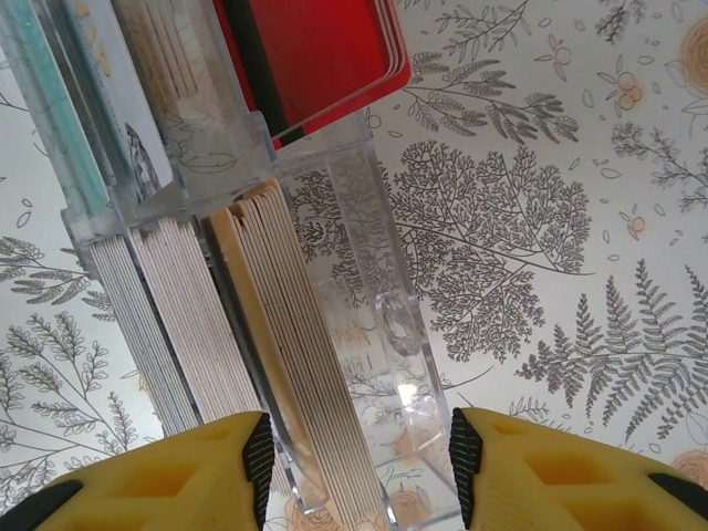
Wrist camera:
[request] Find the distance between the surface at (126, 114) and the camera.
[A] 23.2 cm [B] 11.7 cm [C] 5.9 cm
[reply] [B] 11.7 cm
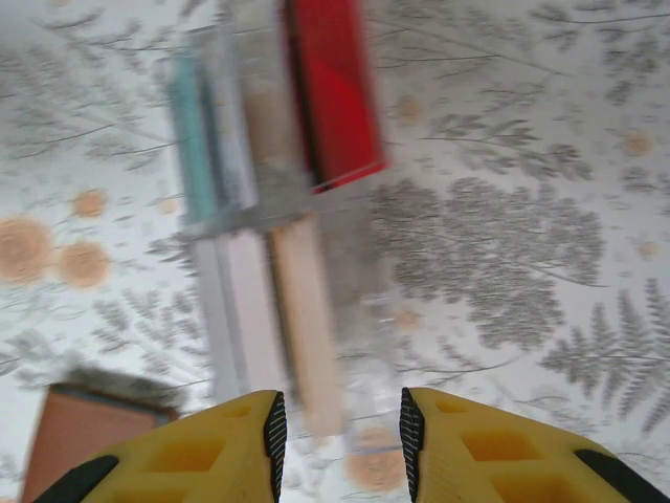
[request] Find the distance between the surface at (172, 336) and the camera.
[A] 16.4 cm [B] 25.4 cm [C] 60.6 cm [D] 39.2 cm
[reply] [B] 25.4 cm
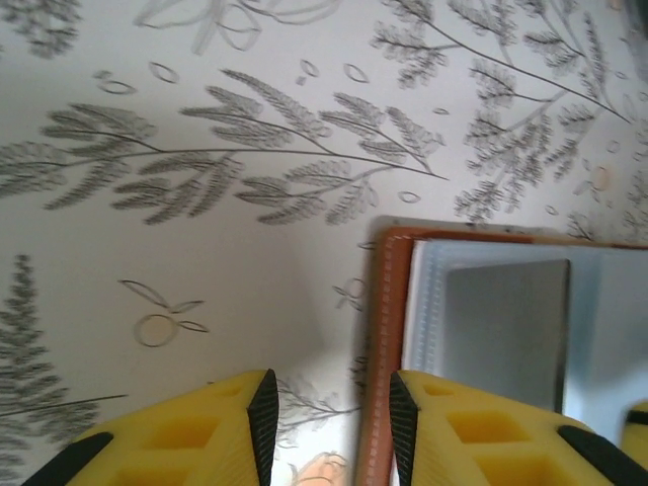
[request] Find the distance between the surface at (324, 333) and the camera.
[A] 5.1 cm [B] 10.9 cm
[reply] [B] 10.9 cm
